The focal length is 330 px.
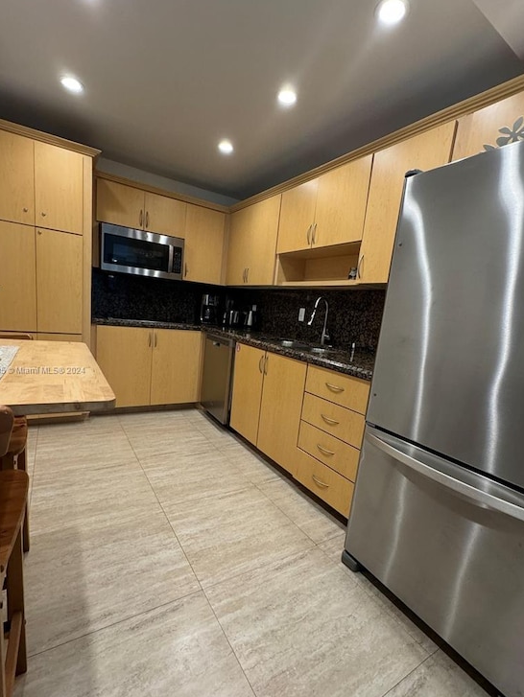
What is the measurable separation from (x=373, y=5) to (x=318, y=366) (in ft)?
5.25

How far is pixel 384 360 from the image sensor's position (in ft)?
4.46

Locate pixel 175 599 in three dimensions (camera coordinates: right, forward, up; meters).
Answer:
(-0.35, 1.25, -1.01)

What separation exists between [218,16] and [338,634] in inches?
103

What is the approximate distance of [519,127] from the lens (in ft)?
3.75

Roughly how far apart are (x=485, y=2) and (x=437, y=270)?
1.05 metres

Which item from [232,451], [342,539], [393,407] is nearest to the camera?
[393,407]

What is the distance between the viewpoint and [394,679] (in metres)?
1.02

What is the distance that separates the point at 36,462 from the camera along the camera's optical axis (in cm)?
217

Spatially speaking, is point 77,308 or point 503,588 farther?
point 77,308

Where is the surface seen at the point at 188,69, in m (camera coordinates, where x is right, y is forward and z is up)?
(-0.40, 1.94, 1.52)

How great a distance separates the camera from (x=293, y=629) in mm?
1168

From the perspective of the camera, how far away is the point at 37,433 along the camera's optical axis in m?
2.61

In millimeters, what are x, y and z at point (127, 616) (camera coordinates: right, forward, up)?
(-501, 1165, -1006)

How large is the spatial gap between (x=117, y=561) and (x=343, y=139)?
2.98 metres

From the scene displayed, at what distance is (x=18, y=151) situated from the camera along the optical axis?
2.53m

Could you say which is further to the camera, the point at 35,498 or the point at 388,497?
the point at 35,498

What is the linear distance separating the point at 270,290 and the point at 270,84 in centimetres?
180

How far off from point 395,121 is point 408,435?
6.78 ft

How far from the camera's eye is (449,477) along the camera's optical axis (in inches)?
41.9

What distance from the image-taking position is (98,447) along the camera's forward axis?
2488 mm

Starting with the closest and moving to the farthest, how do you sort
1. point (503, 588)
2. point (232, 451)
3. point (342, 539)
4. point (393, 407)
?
point (503, 588), point (393, 407), point (342, 539), point (232, 451)
